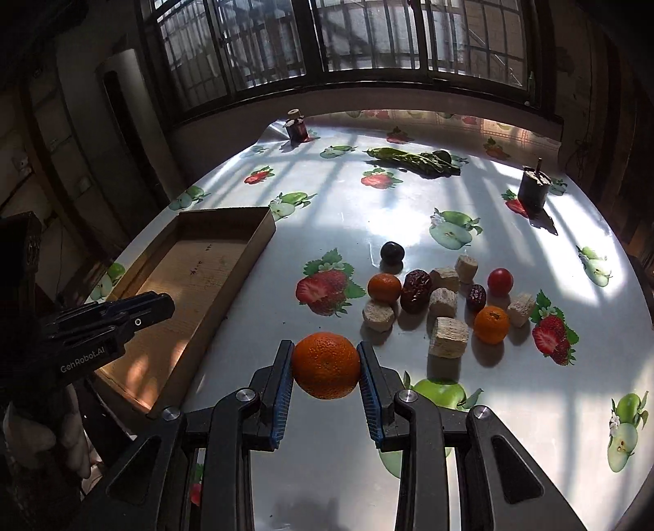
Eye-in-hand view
* **depth of the spot at 413,246 (cm):** 29.0
* **viewer distance to the spot at 278,284 (cm):** 28.6
* **farther one between the tangerine at 326,365 and the table at 408,221:** table
* **the spot at 417,134 depth estimate (cm):** 54.7
* **the spot at 124,374 distance from lens (cm):** 22.3
* **distance to the spot at 126,245 minus distance to the spot at 162,95 (cm):** 36.4
* **sensor-to-spot at 171,144 distance (cm):** 160.1
